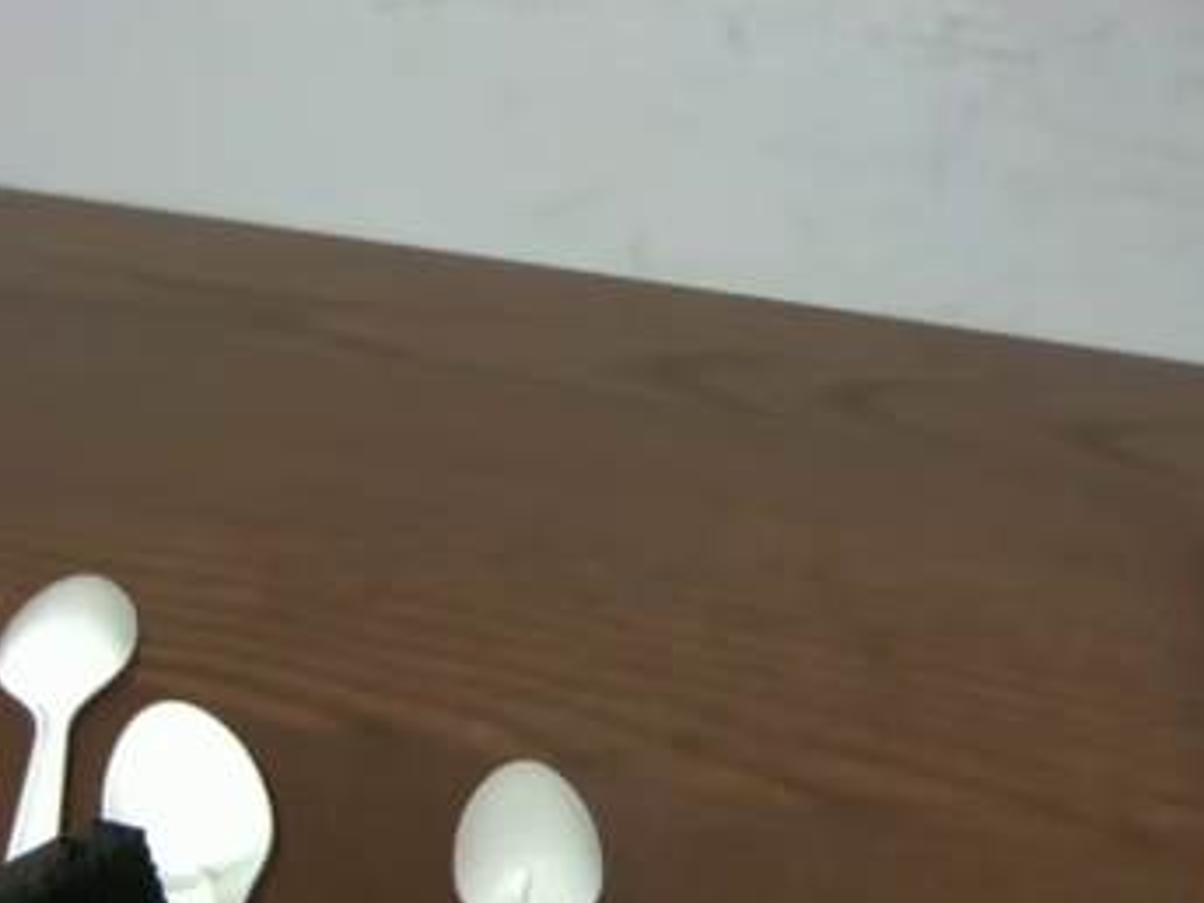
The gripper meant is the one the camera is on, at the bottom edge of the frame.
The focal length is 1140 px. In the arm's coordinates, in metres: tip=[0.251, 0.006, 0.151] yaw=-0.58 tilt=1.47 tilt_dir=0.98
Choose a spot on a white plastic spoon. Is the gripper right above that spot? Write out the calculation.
White plastic spoon: pixel (68, 635)
Where the gripper would land: below the picture
Gap right in the picture ≈ -0.163 m
Gap up in the picture ≈ 0.197 m
Picture right, in the arm's axes = (cos(yaw), sin(yaw)) = (cos(-0.58), sin(-0.58)) = (0.836, -0.548)
Picture up, in the arm's axes = (-sin(yaw), cos(yaw)) = (0.548, 0.836)
Move = gap right × picture right + gap up × picture up = -0.163 × (0.836, -0.548) + 0.197 × (0.548, 0.836) = (-0.028, 0.254) m
Goal = tip + move = (0.251, 0.006) + (-0.028, 0.254) = (0.223, 0.260) m
Length of the move = √((-0.028)² + 0.254²) = 0.256 m
Lined up (within 0.02 m)? 0.256 ≥ 0.02, so no
